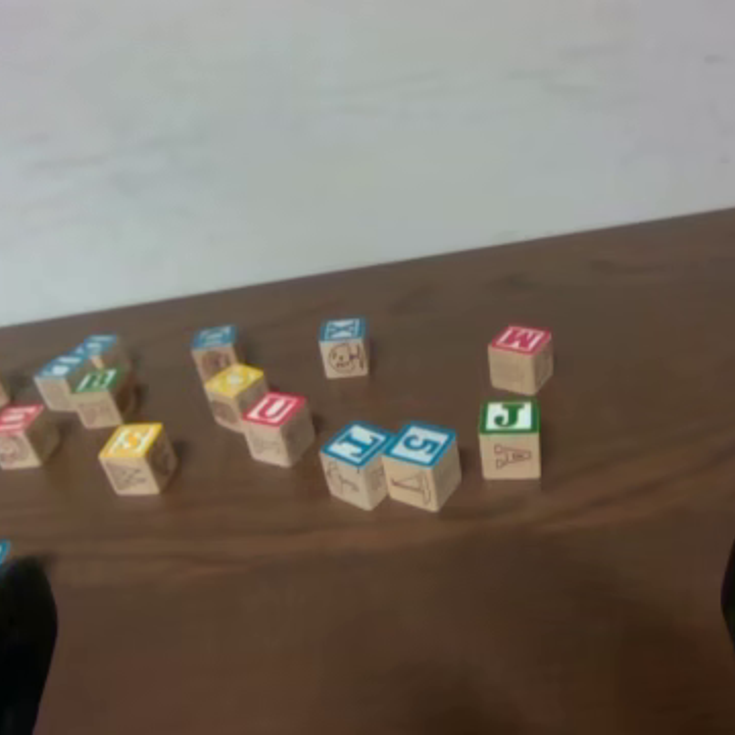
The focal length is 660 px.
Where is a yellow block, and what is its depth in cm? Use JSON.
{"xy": [135, 437], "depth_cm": 38.9}
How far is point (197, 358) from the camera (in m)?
0.47
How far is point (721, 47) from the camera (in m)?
0.55
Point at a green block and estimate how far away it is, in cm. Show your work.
Position in the image: (511, 417)
Edges: (480, 417), (537, 417)
Span in the image = 537 - 480 = 57 px
Physical span ≈ 2.9 cm
Distance from the camera = focal length · physical span / span in the image = 660 · 2.9 / 57 = 33.6 cm
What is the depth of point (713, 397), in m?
0.38
